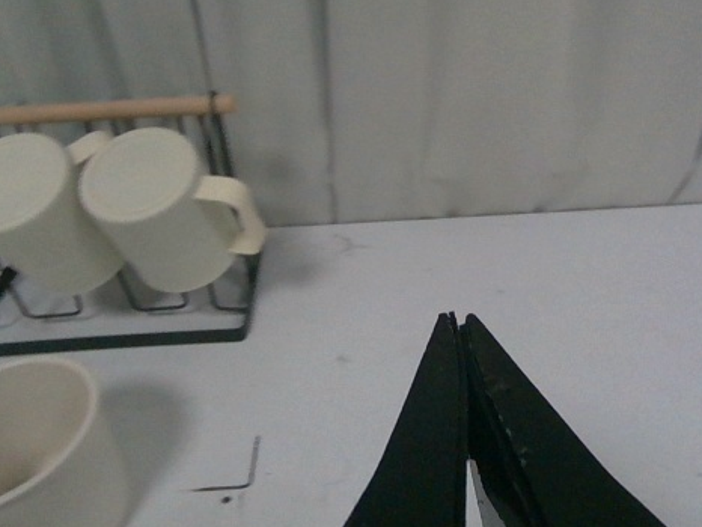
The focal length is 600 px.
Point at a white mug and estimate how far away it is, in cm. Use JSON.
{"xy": [11, 194], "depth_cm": 36.3}
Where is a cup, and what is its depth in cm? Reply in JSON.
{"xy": [178, 222], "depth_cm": 36.9}
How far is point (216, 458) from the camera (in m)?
0.380
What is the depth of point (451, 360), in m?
0.084
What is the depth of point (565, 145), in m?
0.545
